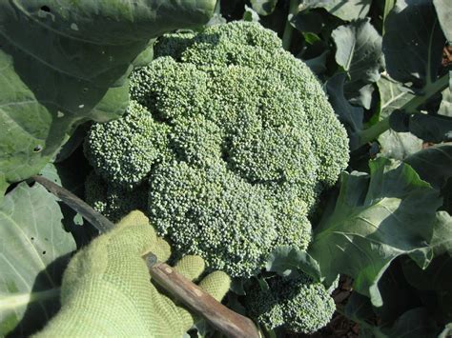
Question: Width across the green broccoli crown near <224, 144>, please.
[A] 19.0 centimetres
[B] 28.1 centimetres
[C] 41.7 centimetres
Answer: [A]

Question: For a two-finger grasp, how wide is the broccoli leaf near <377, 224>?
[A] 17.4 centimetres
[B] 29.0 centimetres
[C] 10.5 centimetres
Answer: [C]

